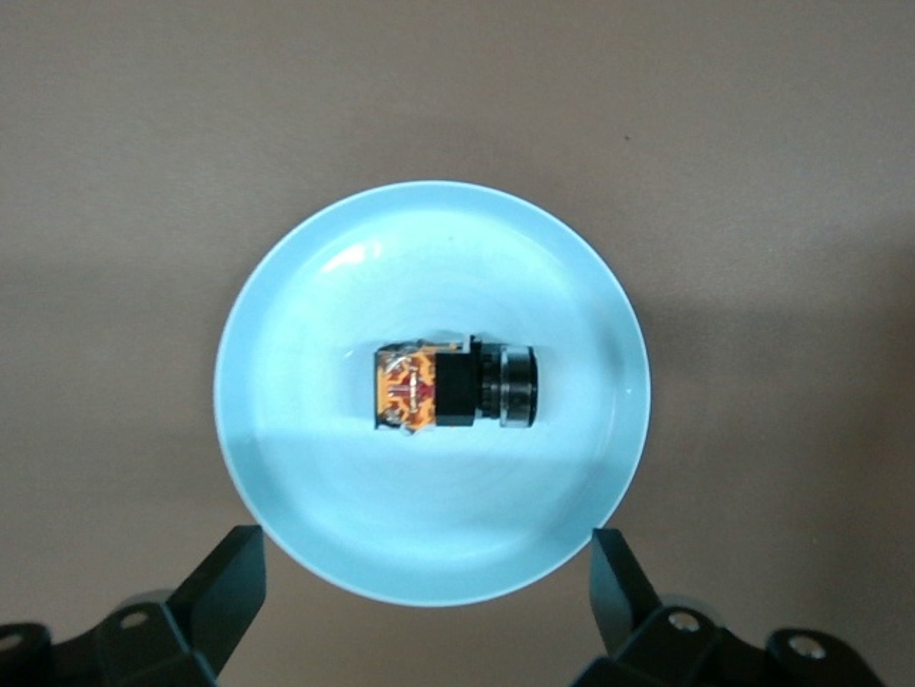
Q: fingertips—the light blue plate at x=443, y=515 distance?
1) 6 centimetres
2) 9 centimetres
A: 2)
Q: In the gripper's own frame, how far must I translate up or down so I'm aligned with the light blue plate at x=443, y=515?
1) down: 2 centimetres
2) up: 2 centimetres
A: 1)
